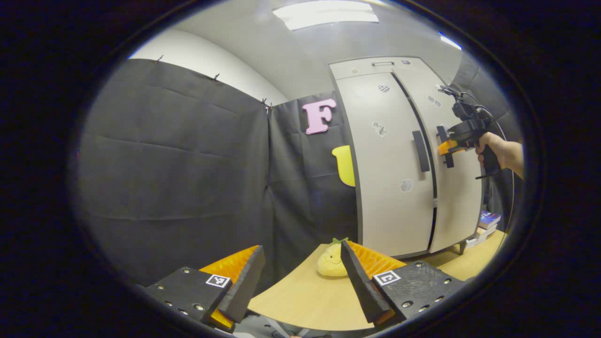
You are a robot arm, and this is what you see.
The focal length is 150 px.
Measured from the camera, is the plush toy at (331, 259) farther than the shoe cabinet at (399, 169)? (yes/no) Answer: Yes.
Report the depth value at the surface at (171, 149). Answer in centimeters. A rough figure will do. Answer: 54cm.
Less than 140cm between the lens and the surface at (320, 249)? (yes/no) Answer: Yes.
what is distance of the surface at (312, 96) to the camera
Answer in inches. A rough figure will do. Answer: 46in.
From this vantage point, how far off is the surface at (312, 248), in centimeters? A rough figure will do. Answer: 108cm.
